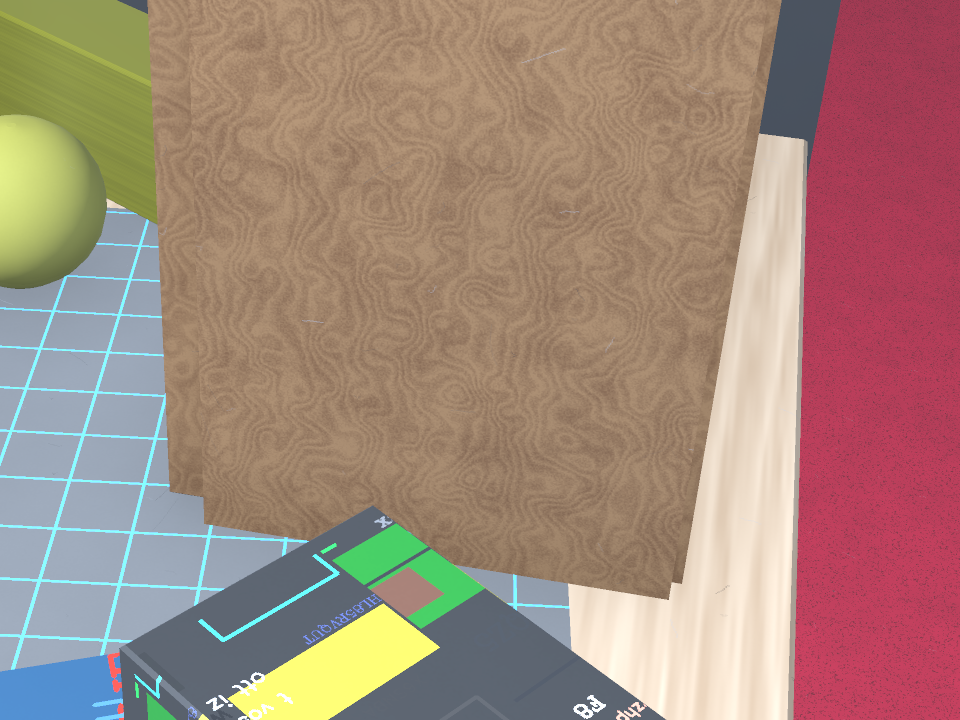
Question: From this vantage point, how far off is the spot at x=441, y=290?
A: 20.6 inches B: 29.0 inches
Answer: A: 20.6 inches

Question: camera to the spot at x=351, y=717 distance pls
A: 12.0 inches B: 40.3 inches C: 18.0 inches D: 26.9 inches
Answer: A: 12.0 inches

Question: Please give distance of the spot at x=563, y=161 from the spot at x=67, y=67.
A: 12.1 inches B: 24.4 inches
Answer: A: 12.1 inches

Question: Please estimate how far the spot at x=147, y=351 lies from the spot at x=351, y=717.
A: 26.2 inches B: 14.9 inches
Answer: B: 14.9 inches

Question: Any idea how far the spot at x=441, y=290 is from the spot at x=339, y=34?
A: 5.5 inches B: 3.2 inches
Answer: B: 3.2 inches

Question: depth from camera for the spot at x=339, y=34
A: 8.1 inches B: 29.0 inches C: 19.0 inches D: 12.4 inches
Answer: C: 19.0 inches

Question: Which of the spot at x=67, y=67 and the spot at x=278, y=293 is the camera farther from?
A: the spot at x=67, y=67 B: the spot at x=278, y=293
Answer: A: the spot at x=67, y=67

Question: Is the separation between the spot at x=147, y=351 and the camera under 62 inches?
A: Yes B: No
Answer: A: Yes

